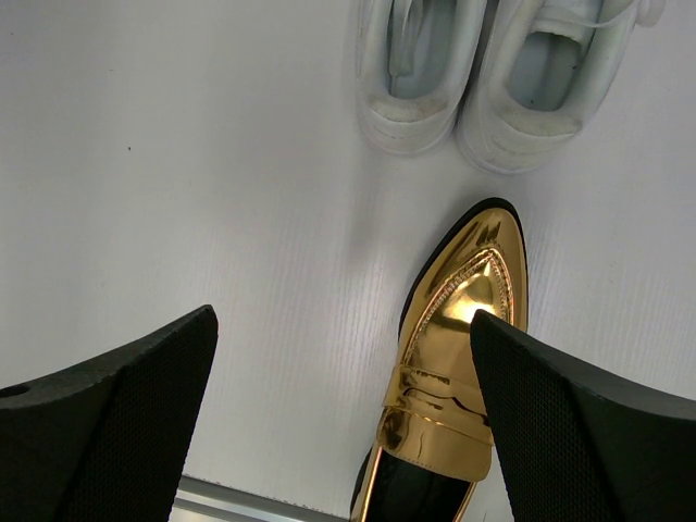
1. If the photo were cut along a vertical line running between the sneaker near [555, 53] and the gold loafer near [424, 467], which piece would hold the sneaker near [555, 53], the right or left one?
right
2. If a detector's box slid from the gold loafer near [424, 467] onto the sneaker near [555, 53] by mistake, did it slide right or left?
right
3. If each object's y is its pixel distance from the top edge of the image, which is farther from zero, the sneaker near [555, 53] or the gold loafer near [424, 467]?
the gold loafer
